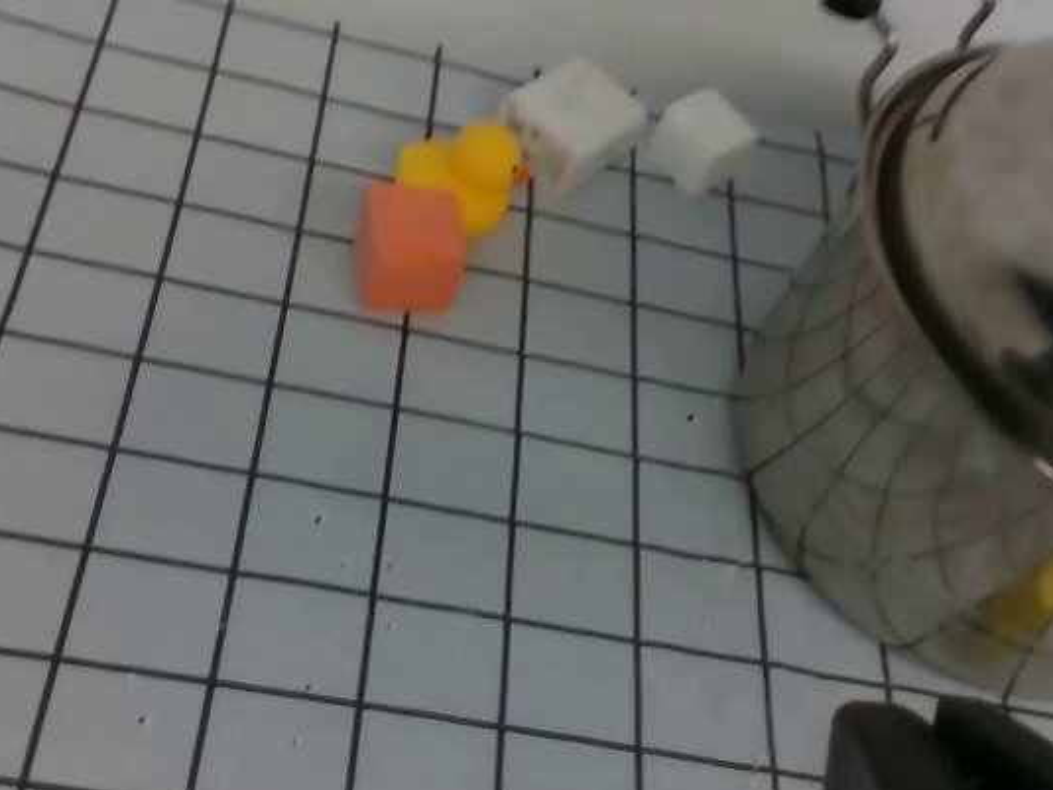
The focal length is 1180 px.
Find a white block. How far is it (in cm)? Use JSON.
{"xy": [573, 119], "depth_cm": 52.9}
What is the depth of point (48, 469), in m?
0.41
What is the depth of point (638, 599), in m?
0.44
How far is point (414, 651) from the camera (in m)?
0.40
